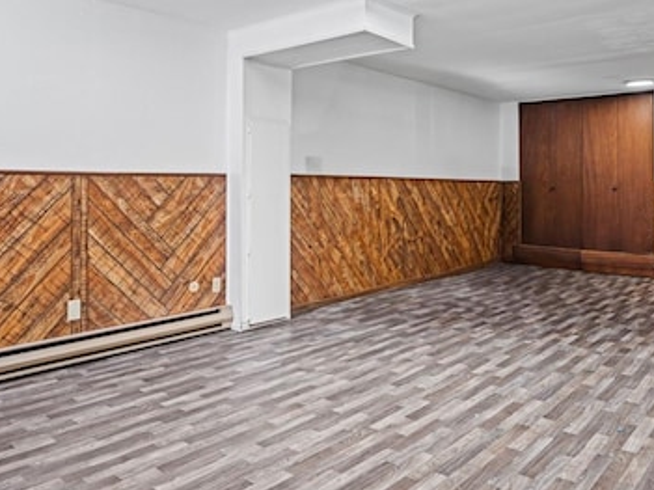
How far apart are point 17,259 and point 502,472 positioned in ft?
10.2

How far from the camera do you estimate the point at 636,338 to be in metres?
4.55

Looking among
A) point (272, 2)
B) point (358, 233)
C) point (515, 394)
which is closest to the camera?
point (515, 394)

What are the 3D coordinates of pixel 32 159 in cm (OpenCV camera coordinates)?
(-191, -57, 389)

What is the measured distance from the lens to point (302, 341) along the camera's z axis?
4.58 m

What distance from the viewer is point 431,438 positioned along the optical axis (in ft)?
9.19

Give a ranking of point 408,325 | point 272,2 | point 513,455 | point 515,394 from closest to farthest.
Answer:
point 513,455
point 515,394
point 272,2
point 408,325

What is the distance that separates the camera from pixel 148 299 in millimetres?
4539

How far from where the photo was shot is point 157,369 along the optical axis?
3.94 meters

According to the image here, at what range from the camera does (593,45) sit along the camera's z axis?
5.19m

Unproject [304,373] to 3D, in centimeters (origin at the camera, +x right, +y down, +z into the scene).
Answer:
(-13, 80, 379)

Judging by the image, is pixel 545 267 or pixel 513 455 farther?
pixel 545 267

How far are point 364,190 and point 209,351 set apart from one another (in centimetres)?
274

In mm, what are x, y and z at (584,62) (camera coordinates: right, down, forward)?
(2677, -1903, 5926)

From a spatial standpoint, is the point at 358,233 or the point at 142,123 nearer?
the point at 142,123

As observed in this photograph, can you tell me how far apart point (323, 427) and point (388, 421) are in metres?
0.33

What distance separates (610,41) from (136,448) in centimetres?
489

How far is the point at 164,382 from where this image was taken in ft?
12.0

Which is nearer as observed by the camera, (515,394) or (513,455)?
(513,455)

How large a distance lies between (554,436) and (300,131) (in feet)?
12.3

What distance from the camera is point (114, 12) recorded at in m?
4.19

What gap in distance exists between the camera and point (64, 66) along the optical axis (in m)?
3.98

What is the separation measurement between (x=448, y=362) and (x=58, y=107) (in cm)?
312
